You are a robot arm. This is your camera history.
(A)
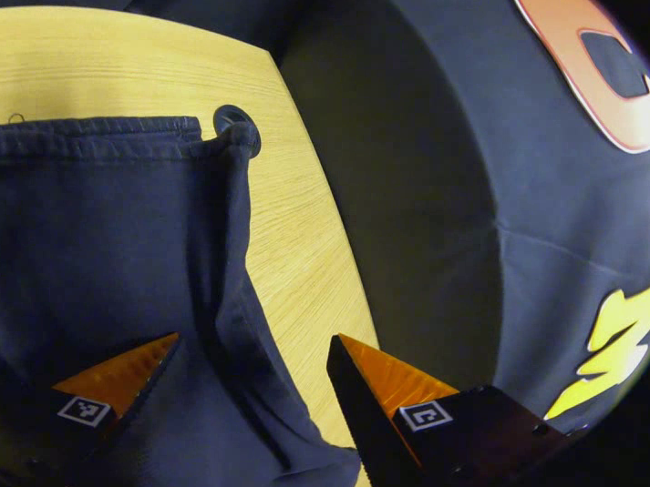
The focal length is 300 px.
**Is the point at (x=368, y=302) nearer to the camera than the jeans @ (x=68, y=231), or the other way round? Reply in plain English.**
The jeans @ (x=68, y=231) is nearer.

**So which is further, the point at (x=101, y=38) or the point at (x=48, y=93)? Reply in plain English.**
The point at (x=101, y=38), by depth.

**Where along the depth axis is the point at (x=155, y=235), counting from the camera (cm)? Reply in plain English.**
Maybe 13.0 cm.

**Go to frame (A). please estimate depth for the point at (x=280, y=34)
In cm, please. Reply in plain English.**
Approximately 28.9 cm.

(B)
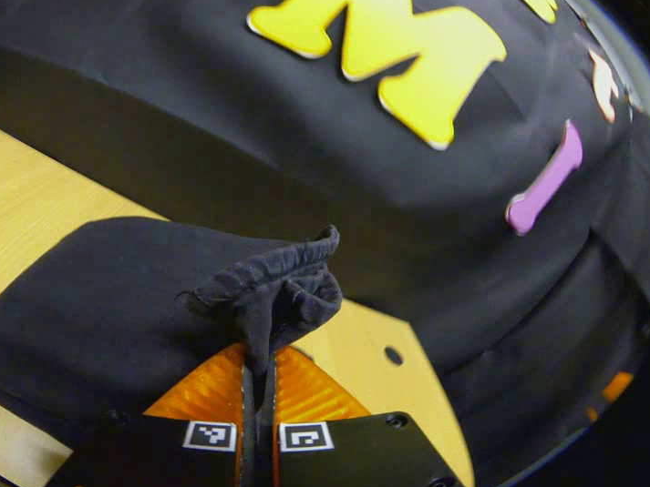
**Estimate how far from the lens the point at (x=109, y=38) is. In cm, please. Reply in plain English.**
I'd say 20.5 cm.

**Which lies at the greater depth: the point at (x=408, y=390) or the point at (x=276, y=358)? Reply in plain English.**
Probably the point at (x=408, y=390).

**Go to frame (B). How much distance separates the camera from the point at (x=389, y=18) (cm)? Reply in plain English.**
28.4 cm, roughly.

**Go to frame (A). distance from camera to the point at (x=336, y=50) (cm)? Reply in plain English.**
Somewhere near 26.2 cm.

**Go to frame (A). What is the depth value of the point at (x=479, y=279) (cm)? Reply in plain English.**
It's 29.7 cm away.

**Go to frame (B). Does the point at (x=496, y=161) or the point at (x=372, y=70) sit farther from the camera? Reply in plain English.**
The point at (x=496, y=161), it's more distant.

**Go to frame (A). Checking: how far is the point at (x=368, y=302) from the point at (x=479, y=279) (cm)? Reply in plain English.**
That's roughly 15.6 cm.

